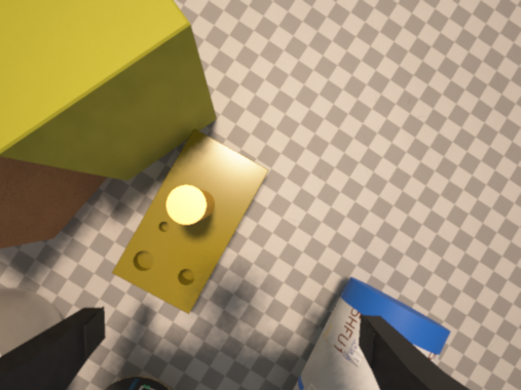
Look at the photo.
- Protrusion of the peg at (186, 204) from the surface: 6 cm
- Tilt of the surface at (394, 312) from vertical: 61 deg
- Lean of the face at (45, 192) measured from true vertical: 0 deg
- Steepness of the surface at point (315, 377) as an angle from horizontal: 72 deg
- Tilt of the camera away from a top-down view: 4 deg
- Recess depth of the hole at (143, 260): 1 cm
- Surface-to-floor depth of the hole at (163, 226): 1 cm
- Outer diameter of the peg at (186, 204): 2 cm
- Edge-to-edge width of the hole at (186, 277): 1 cm
